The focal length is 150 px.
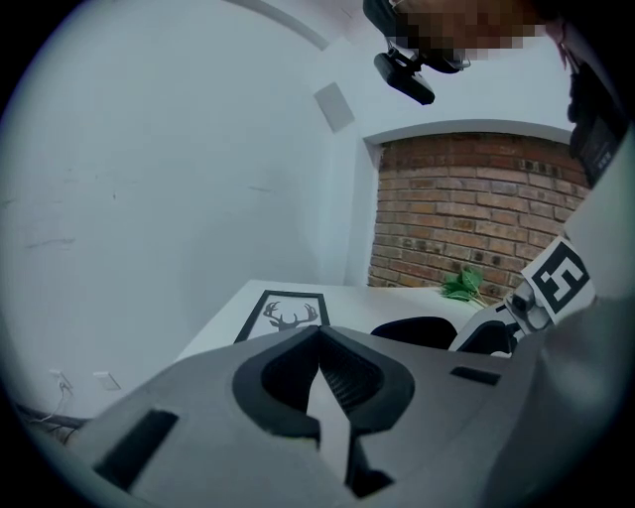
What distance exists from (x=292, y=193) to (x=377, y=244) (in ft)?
1.689

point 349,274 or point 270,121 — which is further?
point 349,274

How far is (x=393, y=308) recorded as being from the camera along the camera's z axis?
0.353m

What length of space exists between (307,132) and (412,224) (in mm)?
658

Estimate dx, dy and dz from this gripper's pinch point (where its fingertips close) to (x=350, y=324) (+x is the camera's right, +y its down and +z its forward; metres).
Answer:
(0.058, 0.091, 0.170)

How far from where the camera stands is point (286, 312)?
0.975 ft

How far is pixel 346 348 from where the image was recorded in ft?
0.236

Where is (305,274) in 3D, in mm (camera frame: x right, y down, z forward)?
(-62, 103, 719)

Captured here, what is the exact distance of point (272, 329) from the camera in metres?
0.238

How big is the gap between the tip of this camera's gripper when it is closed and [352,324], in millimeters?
203

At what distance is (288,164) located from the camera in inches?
21.81

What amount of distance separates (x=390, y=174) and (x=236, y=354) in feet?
2.929

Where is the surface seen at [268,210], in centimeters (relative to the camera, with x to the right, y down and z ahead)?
(-18.8, -16.1, 53.9)

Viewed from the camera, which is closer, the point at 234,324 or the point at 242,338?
the point at 242,338

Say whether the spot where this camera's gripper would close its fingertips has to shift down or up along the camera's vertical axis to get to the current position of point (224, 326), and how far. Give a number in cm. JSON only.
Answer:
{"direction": "down", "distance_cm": 8.0}

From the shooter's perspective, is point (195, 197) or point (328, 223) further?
point (328, 223)

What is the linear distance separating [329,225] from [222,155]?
54.3 cm

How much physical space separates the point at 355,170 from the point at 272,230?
46.6cm

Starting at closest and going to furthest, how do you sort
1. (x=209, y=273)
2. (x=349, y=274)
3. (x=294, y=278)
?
(x=209, y=273) < (x=294, y=278) < (x=349, y=274)

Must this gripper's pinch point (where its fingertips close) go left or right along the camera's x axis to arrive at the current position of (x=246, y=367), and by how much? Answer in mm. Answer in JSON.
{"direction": "left", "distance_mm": 38}

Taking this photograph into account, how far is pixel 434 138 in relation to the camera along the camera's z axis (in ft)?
1.636

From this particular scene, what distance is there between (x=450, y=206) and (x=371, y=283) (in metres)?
0.559

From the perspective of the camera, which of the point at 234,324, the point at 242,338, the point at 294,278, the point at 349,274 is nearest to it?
the point at 242,338

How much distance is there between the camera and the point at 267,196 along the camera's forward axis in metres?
0.526

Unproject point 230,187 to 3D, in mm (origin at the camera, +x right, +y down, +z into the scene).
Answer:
(-288, -219, 430)

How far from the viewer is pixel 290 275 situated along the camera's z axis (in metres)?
0.658

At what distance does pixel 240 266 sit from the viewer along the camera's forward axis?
0.500 m
